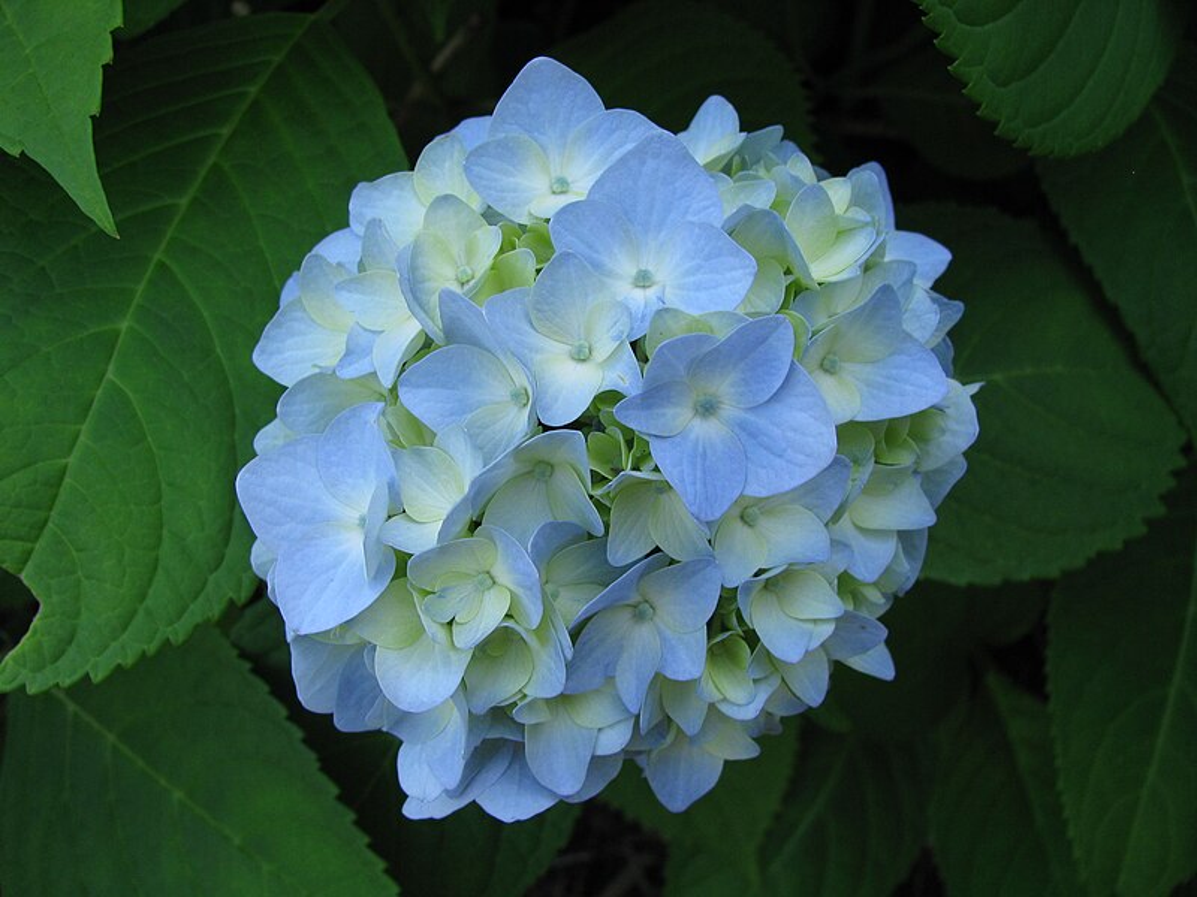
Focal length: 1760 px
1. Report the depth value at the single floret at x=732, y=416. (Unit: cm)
31.3 centimeters.
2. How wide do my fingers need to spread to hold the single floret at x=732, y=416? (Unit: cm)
3.8 centimeters.
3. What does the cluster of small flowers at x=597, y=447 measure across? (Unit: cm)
14.2 centimeters.
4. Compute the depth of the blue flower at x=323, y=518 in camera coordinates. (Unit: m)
0.331 meters.
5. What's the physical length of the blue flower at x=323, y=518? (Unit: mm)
40 millimeters.
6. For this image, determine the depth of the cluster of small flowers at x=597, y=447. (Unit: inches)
12.5 inches.
